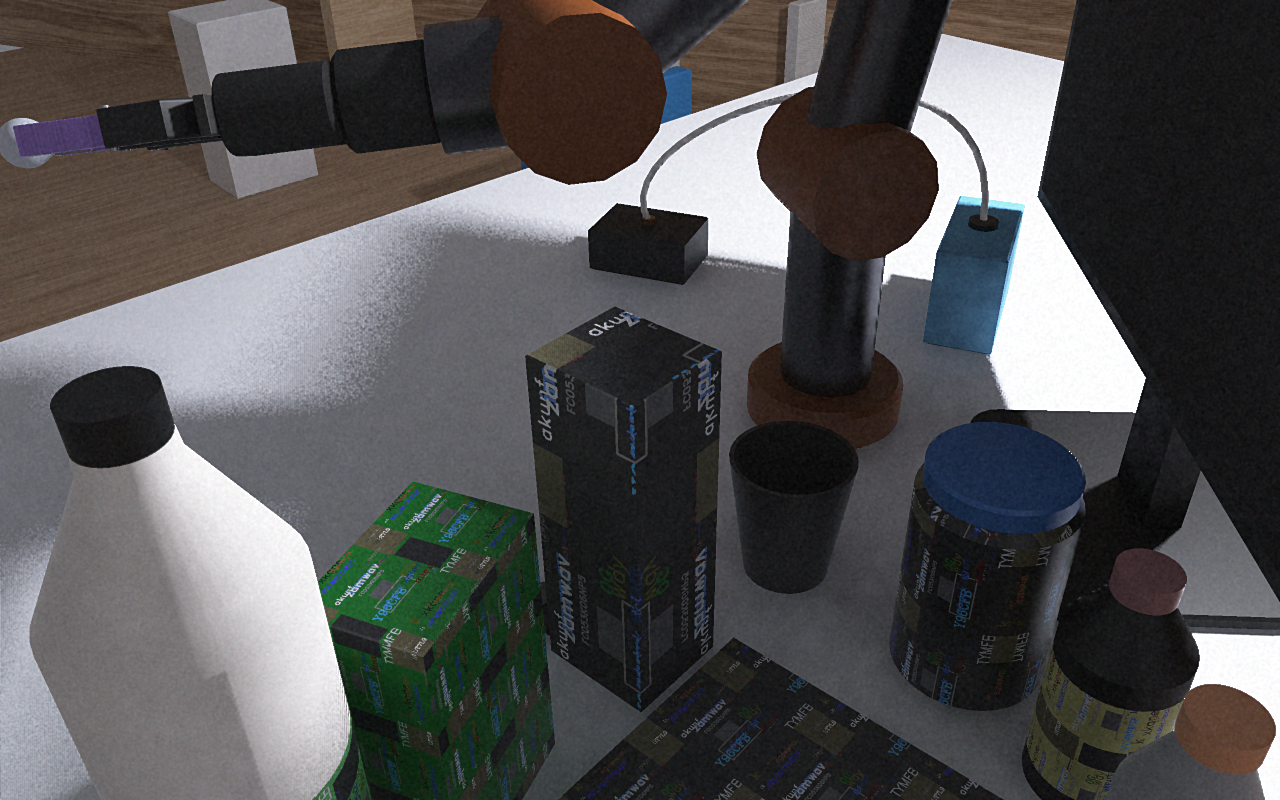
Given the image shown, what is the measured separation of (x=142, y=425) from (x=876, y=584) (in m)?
0.490

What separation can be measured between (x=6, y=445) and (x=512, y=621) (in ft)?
1.785

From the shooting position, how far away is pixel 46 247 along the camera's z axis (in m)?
2.641

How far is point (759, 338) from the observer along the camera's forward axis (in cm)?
94.3

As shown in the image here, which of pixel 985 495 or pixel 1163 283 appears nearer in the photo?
pixel 985 495

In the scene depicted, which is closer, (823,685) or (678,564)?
(678,564)

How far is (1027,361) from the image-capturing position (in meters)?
0.904

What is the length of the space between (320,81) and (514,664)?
0.310m

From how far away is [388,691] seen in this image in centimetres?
44.6

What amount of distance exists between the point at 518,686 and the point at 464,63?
0.318 meters

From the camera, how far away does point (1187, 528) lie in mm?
710

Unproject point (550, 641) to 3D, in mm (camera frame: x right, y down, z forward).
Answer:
(-53, 143, 638)

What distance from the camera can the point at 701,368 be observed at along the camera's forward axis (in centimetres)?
52.0

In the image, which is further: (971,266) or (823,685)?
(971,266)

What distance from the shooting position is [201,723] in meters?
0.332

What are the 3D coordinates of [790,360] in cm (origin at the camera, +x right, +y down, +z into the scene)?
(11.2, -2.9, 80.5)

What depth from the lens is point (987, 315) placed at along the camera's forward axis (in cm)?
89.4
